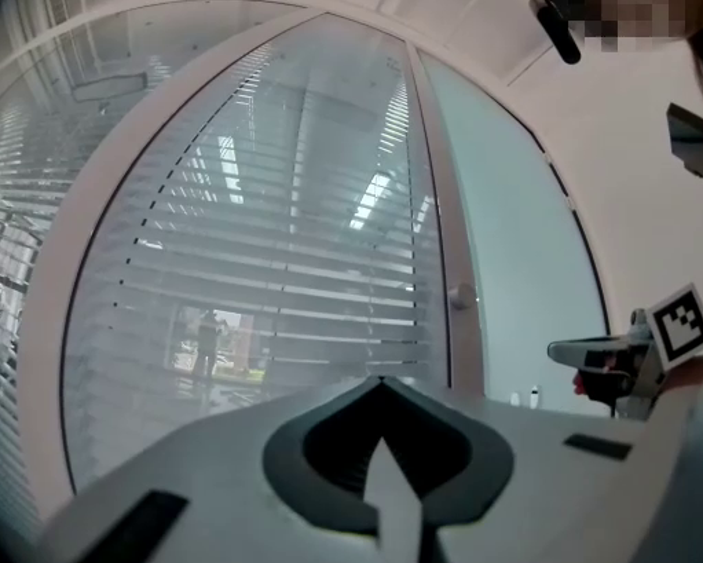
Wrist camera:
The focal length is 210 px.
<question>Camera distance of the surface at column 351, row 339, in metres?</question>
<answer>0.201 metres.</answer>
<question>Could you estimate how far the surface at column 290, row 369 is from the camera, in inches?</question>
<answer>7.0 inches.</answer>
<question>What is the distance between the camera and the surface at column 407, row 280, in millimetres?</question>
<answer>238 millimetres.</answer>
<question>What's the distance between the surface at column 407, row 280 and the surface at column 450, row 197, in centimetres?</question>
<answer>15.8 centimetres.</answer>
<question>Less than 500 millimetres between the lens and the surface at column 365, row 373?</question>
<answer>Yes.</answer>
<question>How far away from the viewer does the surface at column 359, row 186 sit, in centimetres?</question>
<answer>26.2 centimetres.</answer>
